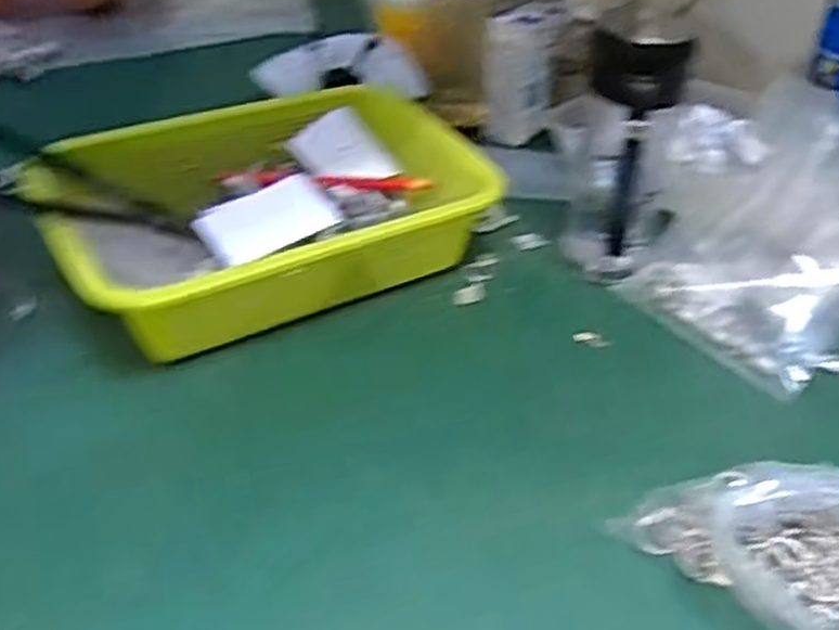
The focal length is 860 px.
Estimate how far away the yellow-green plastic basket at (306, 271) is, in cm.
58.4
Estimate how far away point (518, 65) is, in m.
0.736
